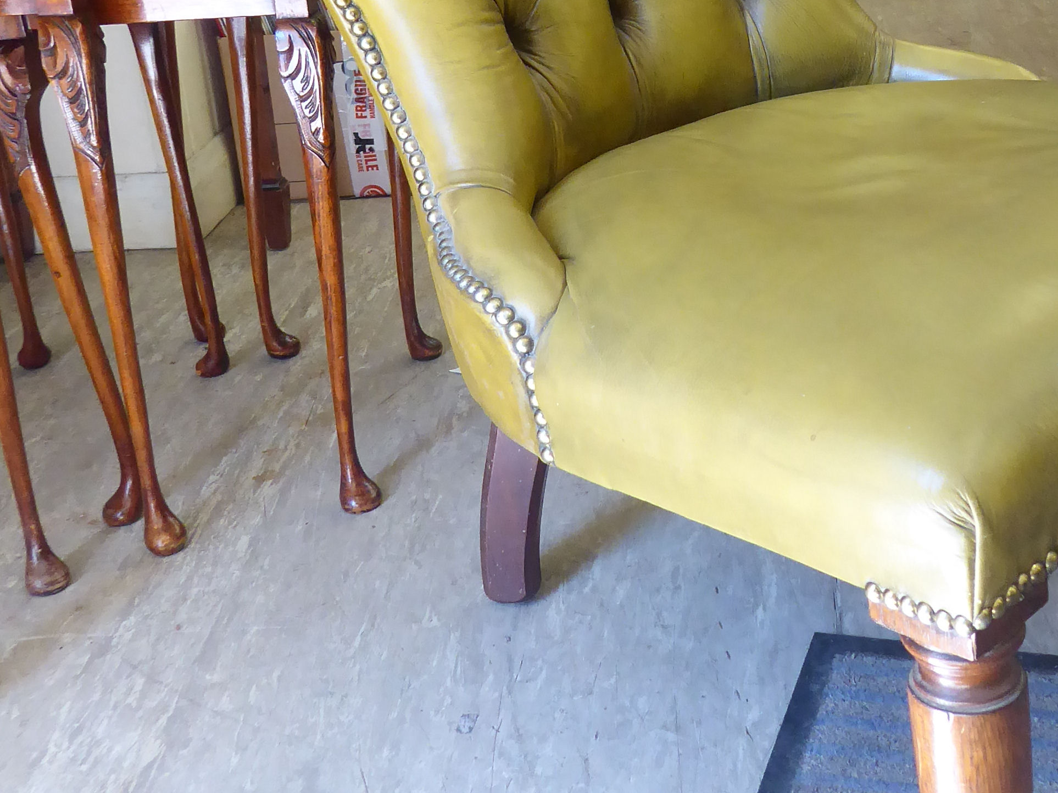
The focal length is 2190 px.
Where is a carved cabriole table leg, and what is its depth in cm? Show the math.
Pixel: (106, 233)
Opposite edges: (69, 18), (163, 549)
Span in the image = √((163 - 69)² + (549 - 18)²) = 539 px
True span ≈ 37.9 cm
Distance from the camera = focal length × true span / span in the image = 2190 × 37.9 / 539 = 154.0 cm
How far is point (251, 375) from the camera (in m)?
1.90
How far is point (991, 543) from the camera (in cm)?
105.8
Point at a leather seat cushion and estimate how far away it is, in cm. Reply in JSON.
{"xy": [973, 312], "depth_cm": 113.5}
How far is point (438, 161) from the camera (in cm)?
131.8
